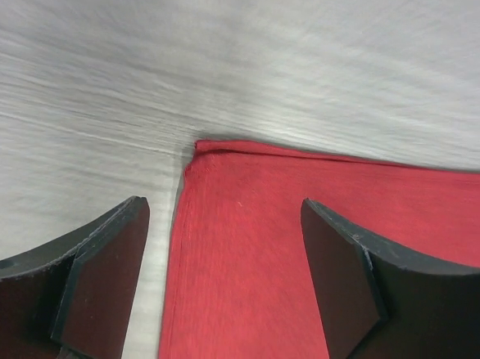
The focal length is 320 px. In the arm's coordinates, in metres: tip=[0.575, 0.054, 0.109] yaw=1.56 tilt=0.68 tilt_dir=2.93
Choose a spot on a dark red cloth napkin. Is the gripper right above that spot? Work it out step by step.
Dark red cloth napkin: at (241, 301)
Spot straight below the gripper: (207, 165)
Error right in the picture ≈ 0.027 m
Error up in the picture ≈ -0.119 m
Picture right, in the arm's axes = (cos(yaw), sin(yaw)) = (cos(1.56), sin(1.56)) = (0.011, 1.000)
Picture up, in the arm's axes = (-sin(yaw), cos(yaw)) = (-1.000, 0.011)
Move = error right × picture right + error up × picture up = 0.027 × (0.011, 1.000) + (-0.119) × (-1.000, 0.011) = (0.119, 0.026) m
Target = tip + move = (0.575, 0.054) + (0.119, 0.026) = (0.694, 0.080) m
Distance to move = √(0.119² + 0.026²) = 0.122 m
Lined up (within 0.02 m)? 0.122 ≥ 0.02, so no
